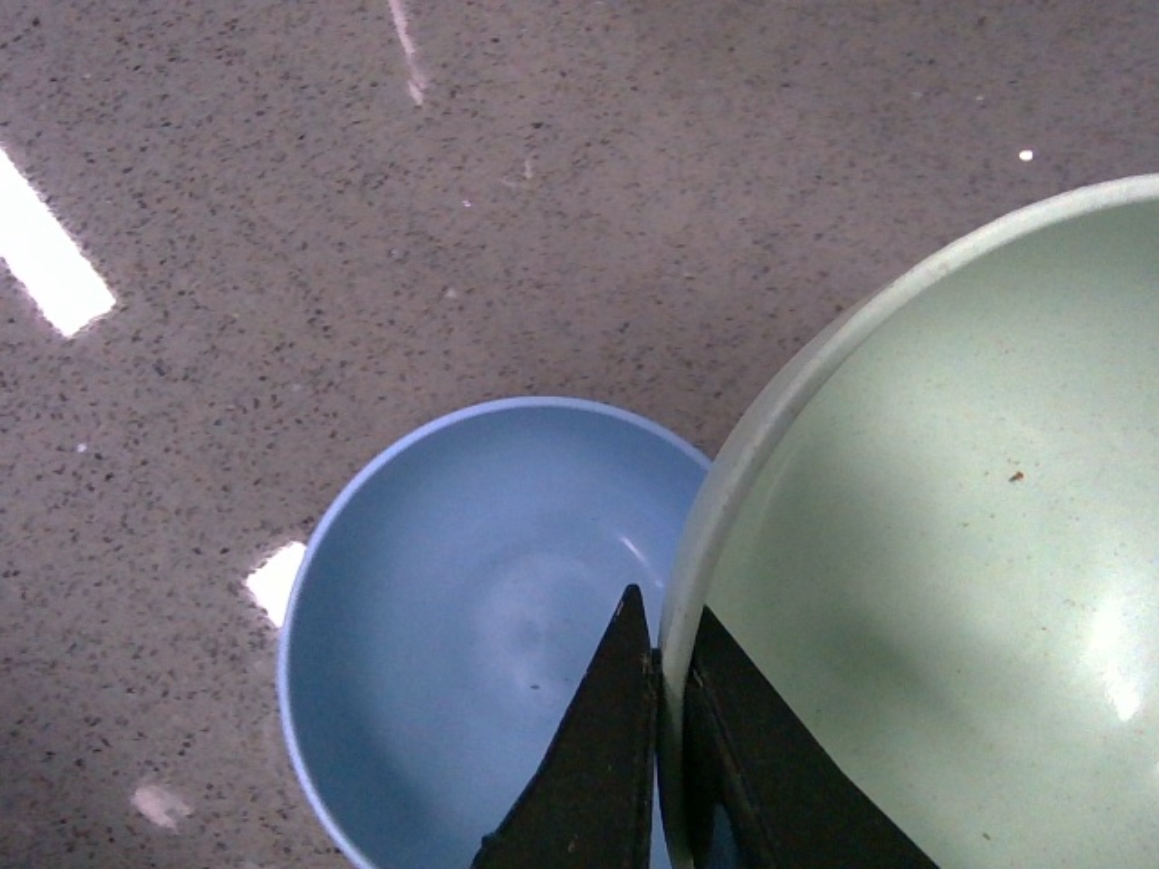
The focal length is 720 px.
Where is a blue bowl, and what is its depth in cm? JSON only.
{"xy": [464, 574], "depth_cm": 21.4}
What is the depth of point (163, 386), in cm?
23.5
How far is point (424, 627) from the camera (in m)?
0.209
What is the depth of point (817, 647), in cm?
13.1
